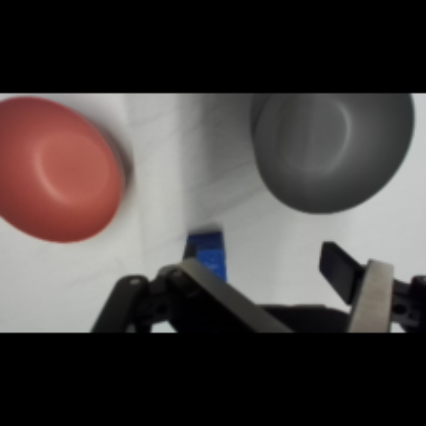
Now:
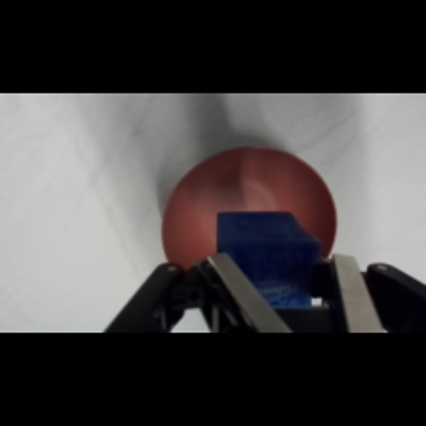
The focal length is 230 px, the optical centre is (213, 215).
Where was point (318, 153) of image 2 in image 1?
[148, 133]
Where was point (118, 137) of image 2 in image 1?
out of view
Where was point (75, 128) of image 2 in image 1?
out of view
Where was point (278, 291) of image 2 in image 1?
out of view
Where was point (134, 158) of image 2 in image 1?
out of view
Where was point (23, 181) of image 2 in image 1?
out of view
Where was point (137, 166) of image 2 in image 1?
out of view
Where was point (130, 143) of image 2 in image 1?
out of view
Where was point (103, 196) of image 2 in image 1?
out of view
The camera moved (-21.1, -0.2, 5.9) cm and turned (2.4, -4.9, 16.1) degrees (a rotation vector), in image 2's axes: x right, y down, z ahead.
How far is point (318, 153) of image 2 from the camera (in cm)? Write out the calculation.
Same point in image 1: (148, 133)
Lens distortion: small
Corrected for the turn = (148, 133) rotated by (-2.4, 4.9, -16.1) degrees = (151, 163)
Parallax in x = 151 - 318 = -167 px
Pixels from centre = 151 - 213 = -62 px
Depth = (focal length · move right - pixels from centre · move ahead) / parallax = (230 · (-21.1) - (-62) · 5.9) / (-167) = (-4853 - (-365.8)) / (-167) = -4487.2 / (-167) = 26.9 cm
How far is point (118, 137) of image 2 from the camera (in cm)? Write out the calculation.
Same point in image 1: out of view, so can't triangulate
Estimated depth ≈ 25.8 cm
